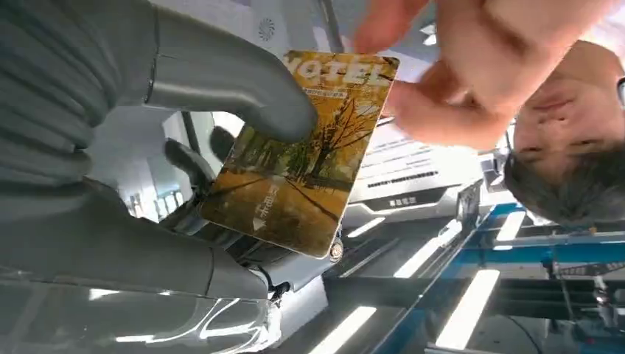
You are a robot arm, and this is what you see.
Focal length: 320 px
[request] What's the 3D distance the surface at (x=375, y=158) to the surface at (x=200, y=125), in m?
[reply] Straight line: 5.40 metres.
[request] I'd like the distance from the camera to the surface at (x=375, y=158). Answer in m.
[reply] I'd say 8.14 metres.
[request] Looking at this photo, what's the depth of the surface at (x=379, y=145), in m?
[reply] 8.01 metres from the camera.
[request] Taking 1.6 metres as the threshold, is the surface at (x=200, y=125) beyond it from the camera?
[reply] yes
[request] Checking: how far is the surface at (x=284, y=30) from my camera right now, in m?
[reply] The surface at (x=284, y=30) sits about 1.29 metres away.
[request] The surface at (x=284, y=30) is how far from the surface at (x=379, y=145), in m?
[reply] Straight line: 6.95 metres.
